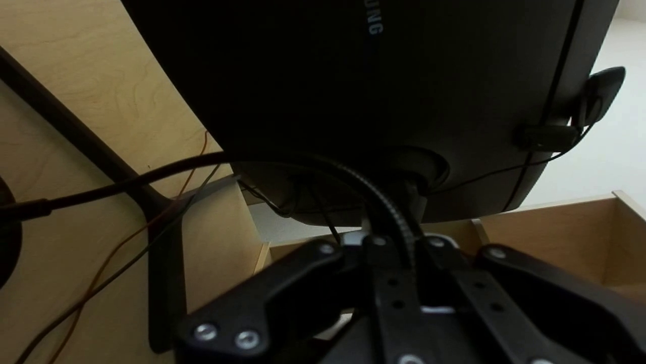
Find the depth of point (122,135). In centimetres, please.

49.1

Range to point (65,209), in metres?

0.388

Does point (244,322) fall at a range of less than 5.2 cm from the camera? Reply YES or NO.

NO.

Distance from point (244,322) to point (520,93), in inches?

16.1

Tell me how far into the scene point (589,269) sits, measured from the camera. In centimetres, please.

88.8

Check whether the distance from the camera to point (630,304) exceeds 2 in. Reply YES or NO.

YES.

